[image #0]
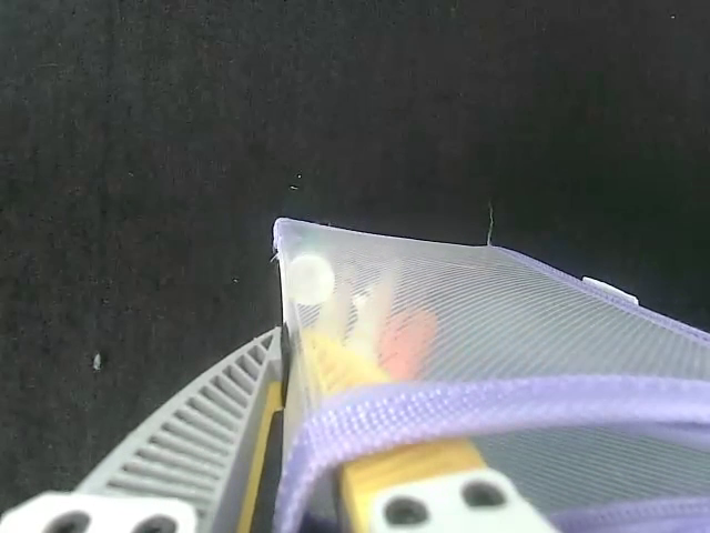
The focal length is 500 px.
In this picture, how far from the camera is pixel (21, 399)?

26.5 centimetres

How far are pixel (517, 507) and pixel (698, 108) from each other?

29.3 centimetres

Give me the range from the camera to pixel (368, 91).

26.5 centimetres

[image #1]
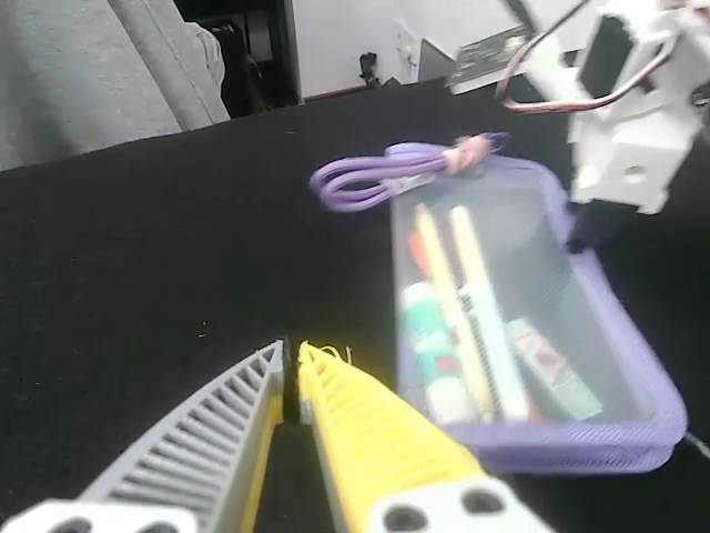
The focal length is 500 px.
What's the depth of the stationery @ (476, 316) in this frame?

26.0 centimetres

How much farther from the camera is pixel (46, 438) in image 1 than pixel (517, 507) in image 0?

17.1 centimetres

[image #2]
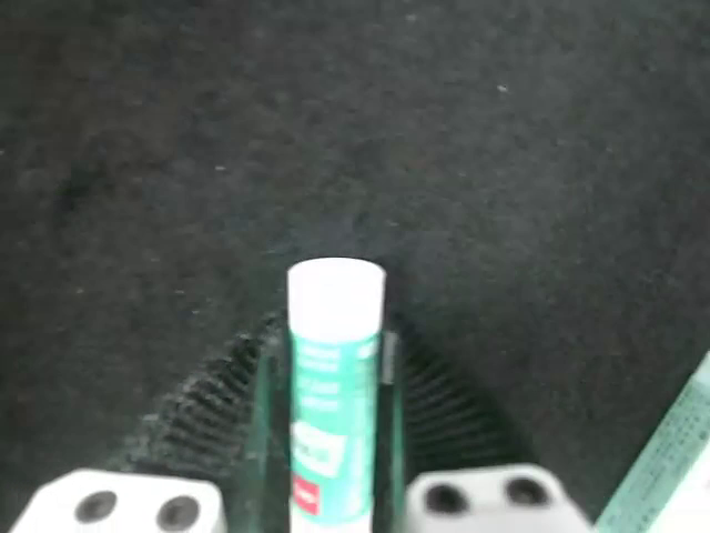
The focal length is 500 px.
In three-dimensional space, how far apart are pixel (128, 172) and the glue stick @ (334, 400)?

6.9 centimetres

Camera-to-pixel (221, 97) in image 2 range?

11.0 centimetres

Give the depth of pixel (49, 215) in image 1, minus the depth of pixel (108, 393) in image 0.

9.4 centimetres

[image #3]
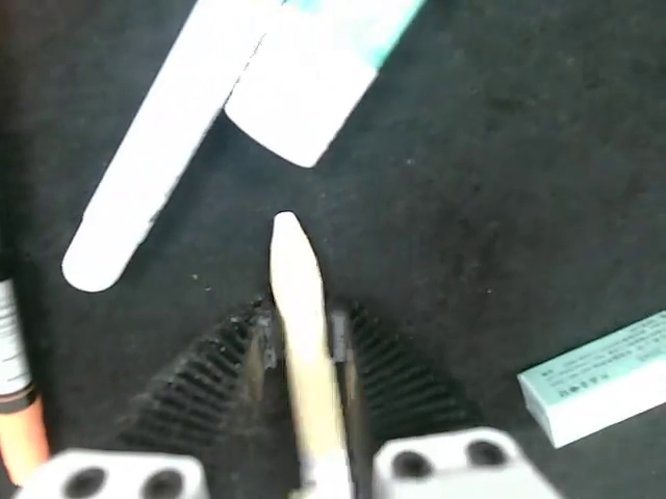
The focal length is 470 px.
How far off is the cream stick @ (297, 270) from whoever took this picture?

12.2 centimetres

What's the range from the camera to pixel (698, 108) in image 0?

27.8 centimetres

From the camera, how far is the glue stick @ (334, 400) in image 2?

11.3 centimetres

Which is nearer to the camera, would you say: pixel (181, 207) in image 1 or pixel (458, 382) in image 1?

pixel (458, 382) in image 1

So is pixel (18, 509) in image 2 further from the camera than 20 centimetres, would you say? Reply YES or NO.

NO

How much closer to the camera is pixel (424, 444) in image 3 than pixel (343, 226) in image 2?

3.7 centimetres

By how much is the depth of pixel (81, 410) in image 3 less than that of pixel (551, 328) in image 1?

12.1 centimetres

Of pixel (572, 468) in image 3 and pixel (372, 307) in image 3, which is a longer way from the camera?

pixel (572, 468) in image 3

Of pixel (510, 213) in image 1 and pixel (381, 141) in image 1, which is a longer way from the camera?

pixel (381, 141) in image 1

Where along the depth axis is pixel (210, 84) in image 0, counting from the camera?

25.9 centimetres

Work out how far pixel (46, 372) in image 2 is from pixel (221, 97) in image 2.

8.4 centimetres

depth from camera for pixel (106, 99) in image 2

11.0 centimetres

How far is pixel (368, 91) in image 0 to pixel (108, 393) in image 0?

20.9 centimetres

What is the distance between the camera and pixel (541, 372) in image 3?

14.6 centimetres

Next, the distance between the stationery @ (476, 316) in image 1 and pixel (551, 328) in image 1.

3.6 centimetres

